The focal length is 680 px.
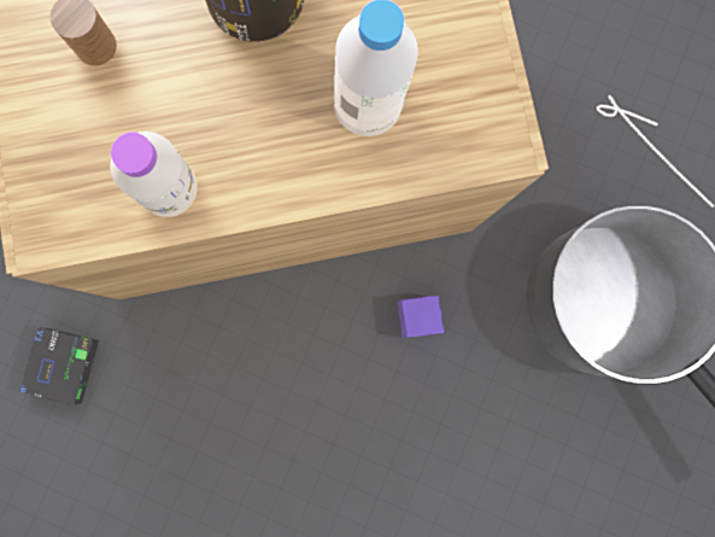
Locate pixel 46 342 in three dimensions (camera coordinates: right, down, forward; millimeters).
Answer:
(-391, 92, 833)

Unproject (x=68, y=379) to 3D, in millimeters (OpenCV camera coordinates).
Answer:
(-361, 138, 829)

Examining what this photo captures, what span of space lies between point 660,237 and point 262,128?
53.9cm

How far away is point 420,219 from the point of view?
71.4cm

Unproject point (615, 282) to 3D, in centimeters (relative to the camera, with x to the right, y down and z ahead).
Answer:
(33.3, 1.8, 89.7)

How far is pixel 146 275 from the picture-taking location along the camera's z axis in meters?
0.719

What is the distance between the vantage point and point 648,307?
0.895m

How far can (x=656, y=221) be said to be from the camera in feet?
2.722

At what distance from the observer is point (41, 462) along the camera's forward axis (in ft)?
2.765

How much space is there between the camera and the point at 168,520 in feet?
2.764

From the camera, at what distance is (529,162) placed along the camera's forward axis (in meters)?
0.602

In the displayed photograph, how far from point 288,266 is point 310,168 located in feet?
0.996

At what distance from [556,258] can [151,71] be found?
486 millimetres

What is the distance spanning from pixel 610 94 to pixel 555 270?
301mm

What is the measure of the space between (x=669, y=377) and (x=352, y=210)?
43.1 centimetres

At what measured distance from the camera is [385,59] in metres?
0.470

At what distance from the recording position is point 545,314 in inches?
32.20

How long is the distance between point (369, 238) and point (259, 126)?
8.97 inches
